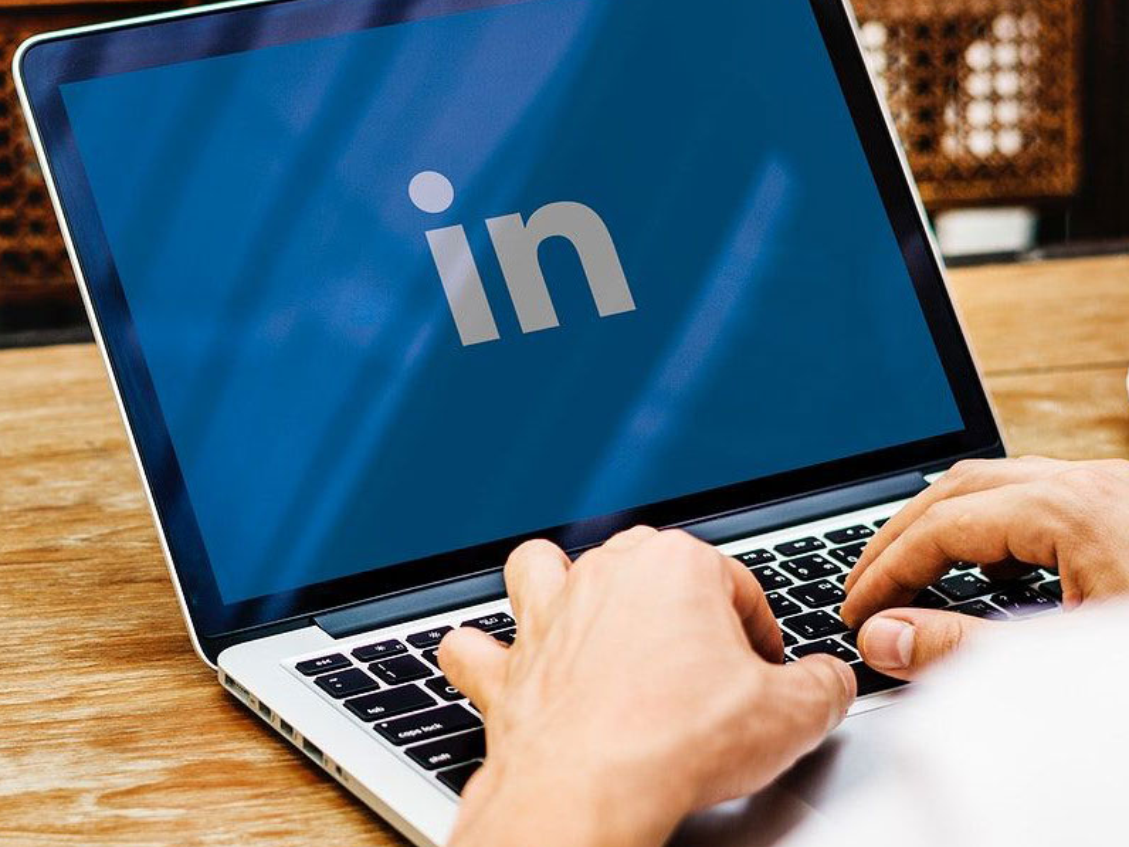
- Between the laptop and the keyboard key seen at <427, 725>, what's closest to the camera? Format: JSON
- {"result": "keyboard key"}
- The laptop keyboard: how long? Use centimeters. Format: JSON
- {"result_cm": 24.3}
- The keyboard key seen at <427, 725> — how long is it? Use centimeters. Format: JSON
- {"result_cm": 3.1}
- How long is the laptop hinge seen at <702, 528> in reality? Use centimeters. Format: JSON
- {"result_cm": 22.0}
